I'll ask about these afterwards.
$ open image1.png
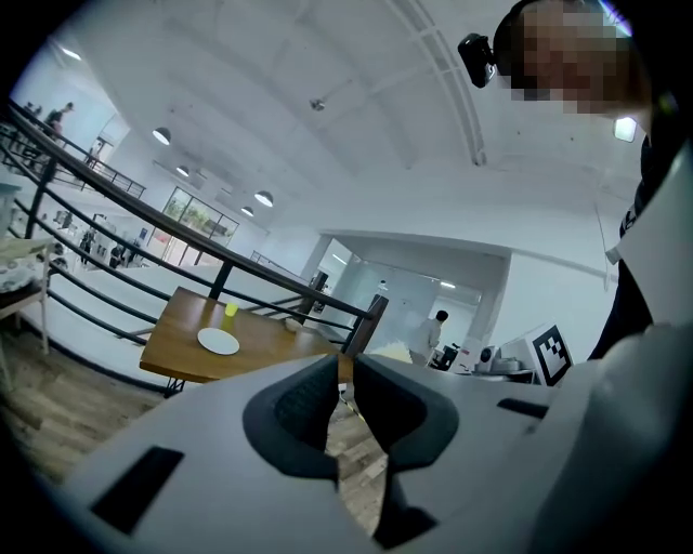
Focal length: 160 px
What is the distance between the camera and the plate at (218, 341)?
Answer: 1.7ft
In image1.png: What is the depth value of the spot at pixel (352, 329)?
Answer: 6.3ft
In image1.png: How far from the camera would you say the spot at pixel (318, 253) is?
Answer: 14.7ft
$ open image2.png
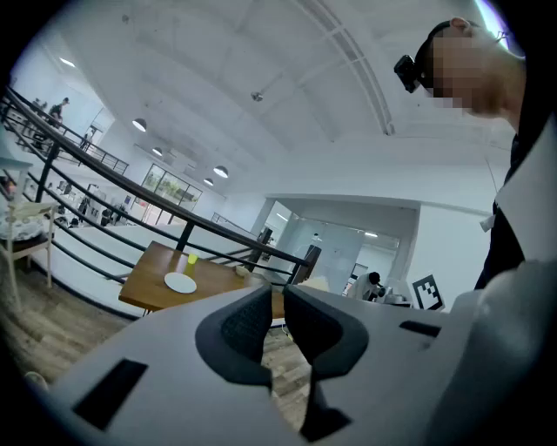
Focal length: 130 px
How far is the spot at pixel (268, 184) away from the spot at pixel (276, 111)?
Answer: 7.3ft
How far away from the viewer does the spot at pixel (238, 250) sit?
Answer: 9.9ft
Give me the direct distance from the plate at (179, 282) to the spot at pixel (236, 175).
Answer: 19.4ft
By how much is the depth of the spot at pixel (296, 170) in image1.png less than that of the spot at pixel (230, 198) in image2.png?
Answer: 6.3ft
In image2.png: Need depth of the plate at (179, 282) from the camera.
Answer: 1.8ft
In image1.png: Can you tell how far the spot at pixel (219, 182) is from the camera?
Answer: 13.9ft
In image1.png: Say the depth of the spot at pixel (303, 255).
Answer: 14.4ft
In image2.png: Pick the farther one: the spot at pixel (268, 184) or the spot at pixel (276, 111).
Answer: the spot at pixel (268, 184)
